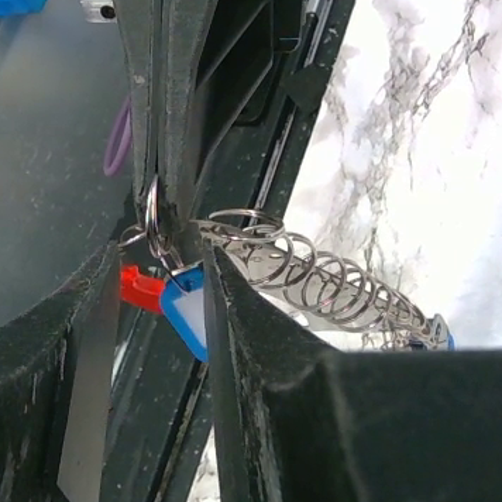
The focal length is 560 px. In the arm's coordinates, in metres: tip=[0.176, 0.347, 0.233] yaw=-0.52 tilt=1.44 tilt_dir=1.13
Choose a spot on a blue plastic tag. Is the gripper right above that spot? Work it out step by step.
Blue plastic tag: at (182, 301)
Going straight down, the gripper lands at: (165, 260)
Gap right in the image ≈ -0.001 m
Gap up in the image ≈ -0.008 m
Image right, in the arm's axes = (cos(yaw), sin(yaw)) = (cos(-0.52), sin(-0.52)) = (0.868, -0.497)
Image up, in the arm's axes = (-sin(yaw), cos(yaw)) = (0.497, 0.868)
Move = gap right × image right + gap up × image up = -0.001 × (0.868, -0.497) + (-0.008) × (0.497, 0.868) = (-0.005, -0.006) m
Target = tip + move = (0.176, 0.347) + (-0.005, -0.006) = (0.171, 0.341) m
Distance to move = √((-0.005)² + (-0.006)²) = 0.008 m
Lined up (within 0.02 m)? 0.008 < 0.02, so yes
